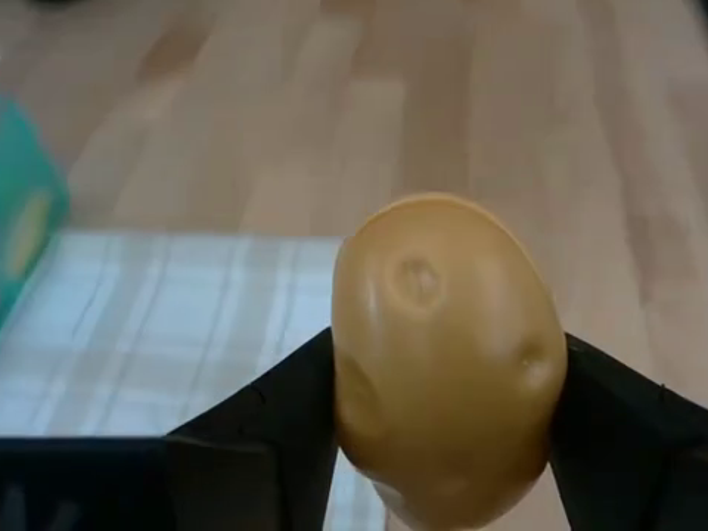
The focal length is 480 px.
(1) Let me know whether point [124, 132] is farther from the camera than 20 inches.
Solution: No.
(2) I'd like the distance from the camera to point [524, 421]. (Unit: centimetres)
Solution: That's 7.5 centimetres.
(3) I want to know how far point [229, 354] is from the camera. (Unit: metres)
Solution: About 0.246 metres.
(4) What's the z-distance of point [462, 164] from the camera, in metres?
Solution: The camera is 0.311 metres from point [462, 164].
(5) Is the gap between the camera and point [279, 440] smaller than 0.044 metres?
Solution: No.
